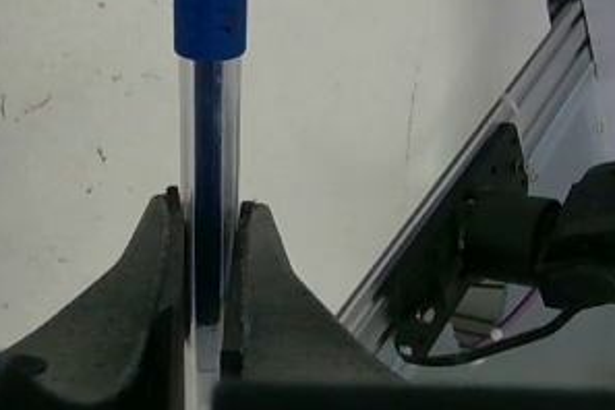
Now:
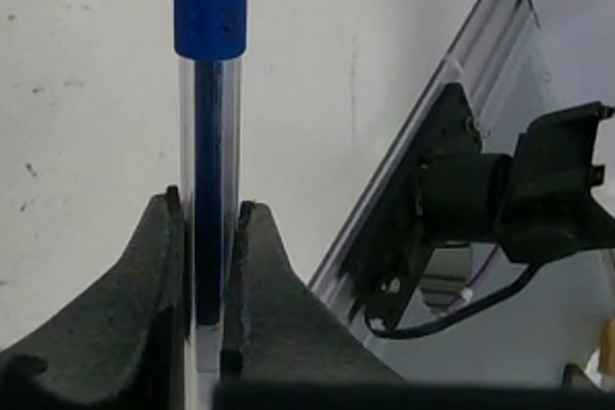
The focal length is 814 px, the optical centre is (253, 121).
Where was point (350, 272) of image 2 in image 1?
[387, 296]
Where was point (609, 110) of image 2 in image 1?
out of view
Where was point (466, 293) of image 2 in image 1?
[496, 333]
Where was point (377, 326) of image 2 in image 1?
[407, 352]
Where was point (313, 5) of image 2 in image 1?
[383, 28]
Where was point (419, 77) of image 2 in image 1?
[475, 113]
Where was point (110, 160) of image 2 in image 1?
[176, 155]
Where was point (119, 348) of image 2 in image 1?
on the gripper
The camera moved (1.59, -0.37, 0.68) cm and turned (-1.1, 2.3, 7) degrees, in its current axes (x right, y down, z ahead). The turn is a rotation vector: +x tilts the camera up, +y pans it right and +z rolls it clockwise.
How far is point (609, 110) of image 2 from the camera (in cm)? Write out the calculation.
Same point in image 1: out of view, so can't triangulate
Depth ≈ 48.3 cm
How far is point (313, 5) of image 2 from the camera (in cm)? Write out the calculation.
Same point in image 1: (383, 28)
Lens distortion: small
Corrected for the turn = (383, 28) rotated by (1.1, -2.3, -7) degrees = (337, 0)
Parallax in x = 337 − 313 = 24 px
Pixels from centre = 337 − 253 = 84 px
Depth = (focal length × move right − pixels from centre × move ahead) ÷ parallax = (814 × 1.59 − 84 × 0.68) ÷ 24 = (1294.26 − 57.12) ÷ 24 = 1237.14 ÷ 24 = 51.5 cm
